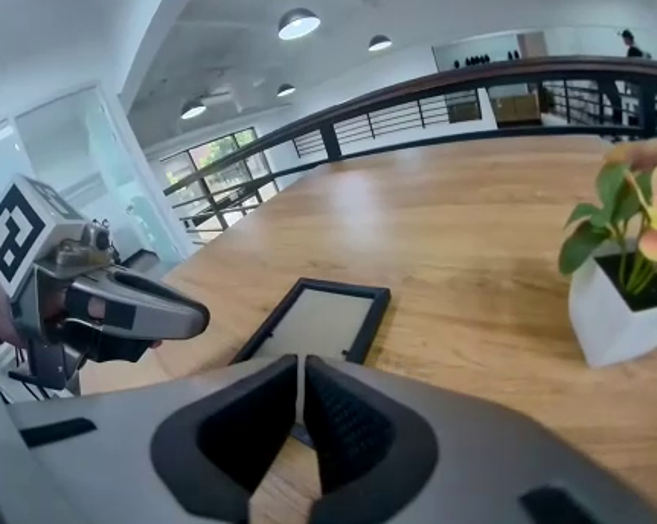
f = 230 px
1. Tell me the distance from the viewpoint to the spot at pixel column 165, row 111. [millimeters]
3129
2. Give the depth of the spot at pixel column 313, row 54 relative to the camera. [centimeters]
403.4
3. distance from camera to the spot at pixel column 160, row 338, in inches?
5.5
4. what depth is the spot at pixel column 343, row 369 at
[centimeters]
9.4
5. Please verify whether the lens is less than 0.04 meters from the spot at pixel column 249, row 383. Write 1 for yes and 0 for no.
0
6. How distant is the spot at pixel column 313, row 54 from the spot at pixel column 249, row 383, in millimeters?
6163
